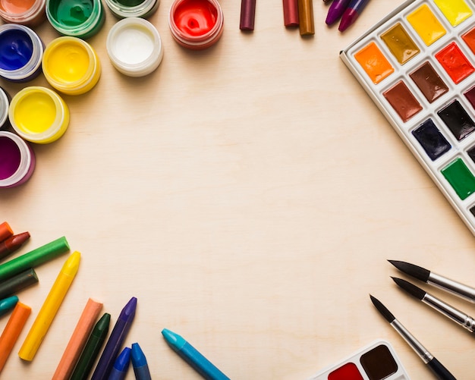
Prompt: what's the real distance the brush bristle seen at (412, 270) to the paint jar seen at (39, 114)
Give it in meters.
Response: 0.250

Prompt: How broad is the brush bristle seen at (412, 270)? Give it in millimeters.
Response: 7

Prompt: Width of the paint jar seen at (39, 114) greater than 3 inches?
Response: No

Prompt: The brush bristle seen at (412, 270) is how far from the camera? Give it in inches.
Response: 18.6

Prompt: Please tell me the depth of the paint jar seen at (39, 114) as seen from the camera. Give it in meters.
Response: 0.481

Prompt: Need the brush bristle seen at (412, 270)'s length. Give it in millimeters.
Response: 27

